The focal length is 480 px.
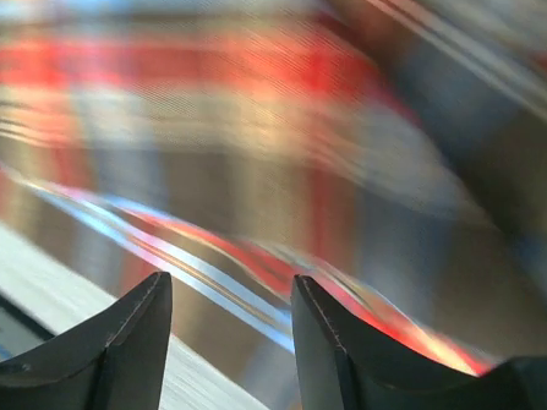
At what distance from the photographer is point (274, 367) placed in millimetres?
246

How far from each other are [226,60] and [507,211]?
0.342ft

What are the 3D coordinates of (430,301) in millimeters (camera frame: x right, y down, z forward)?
(55, 34, 171)

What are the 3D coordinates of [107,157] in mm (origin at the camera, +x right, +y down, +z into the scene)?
(-67, -19, 188)

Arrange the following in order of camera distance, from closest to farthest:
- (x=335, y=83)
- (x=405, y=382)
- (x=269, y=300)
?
1. (x=405, y=382)
2. (x=335, y=83)
3. (x=269, y=300)

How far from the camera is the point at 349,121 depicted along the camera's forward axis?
0.508 ft

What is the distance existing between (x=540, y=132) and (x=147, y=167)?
136 mm

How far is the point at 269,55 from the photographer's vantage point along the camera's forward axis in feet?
0.498

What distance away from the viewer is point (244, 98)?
0.532 feet

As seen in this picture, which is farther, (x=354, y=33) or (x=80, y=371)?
(x=354, y=33)

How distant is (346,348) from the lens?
0.284 feet

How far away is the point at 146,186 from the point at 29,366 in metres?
0.131

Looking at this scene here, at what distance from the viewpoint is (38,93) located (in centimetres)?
18.7

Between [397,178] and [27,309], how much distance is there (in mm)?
312

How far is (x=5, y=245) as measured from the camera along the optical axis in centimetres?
32.0

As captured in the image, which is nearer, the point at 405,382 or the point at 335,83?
the point at 405,382

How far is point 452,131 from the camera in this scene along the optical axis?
0.526 ft

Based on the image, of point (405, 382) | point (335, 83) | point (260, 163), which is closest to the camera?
point (405, 382)

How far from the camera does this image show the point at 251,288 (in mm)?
220

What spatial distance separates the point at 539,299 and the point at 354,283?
2.44 inches

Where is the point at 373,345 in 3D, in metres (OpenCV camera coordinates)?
(0.018, 0.026, 0.089)

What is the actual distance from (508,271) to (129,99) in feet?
0.471

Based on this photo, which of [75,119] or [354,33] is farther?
[75,119]
